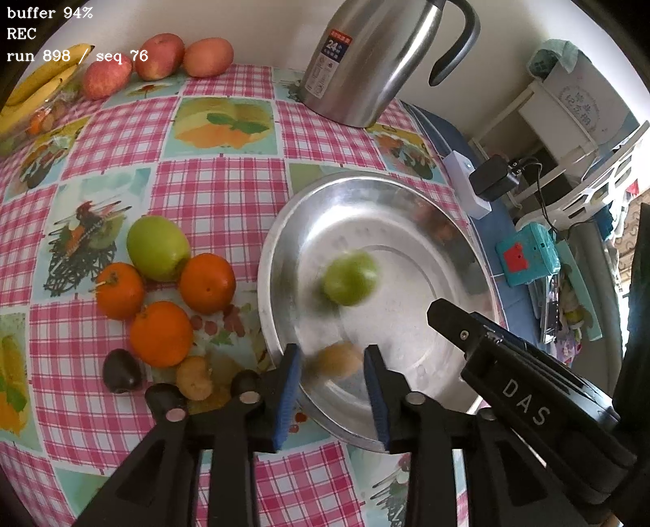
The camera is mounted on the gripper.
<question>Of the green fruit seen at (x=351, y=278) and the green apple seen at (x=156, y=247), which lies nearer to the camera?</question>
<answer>The green apple</answer>
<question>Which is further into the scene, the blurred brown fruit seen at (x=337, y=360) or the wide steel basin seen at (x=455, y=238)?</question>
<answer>The wide steel basin</answer>
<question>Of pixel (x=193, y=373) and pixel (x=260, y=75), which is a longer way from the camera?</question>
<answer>Pixel (x=260, y=75)</answer>
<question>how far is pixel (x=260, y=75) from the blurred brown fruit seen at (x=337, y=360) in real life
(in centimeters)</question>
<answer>Approximately 39.6 centimetres</answer>
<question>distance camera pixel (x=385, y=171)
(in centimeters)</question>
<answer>Approximately 27.0 centimetres</answer>
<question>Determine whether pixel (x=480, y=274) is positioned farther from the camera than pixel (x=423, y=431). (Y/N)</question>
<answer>Y</answer>
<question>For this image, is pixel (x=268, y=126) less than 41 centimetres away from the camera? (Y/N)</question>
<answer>Y</answer>
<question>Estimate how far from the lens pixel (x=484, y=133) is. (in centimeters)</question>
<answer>Approximately 46.6 centimetres</answer>
